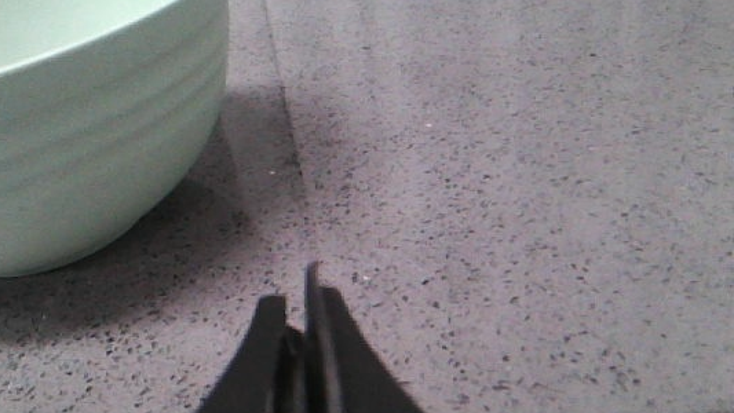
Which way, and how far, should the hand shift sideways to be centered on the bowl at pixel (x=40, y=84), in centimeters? 7.1 cm left
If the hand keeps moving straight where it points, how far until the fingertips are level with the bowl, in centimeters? 8.1 cm
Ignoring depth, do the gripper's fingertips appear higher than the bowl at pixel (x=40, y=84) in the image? no
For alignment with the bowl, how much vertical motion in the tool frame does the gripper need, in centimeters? 2.5 cm up
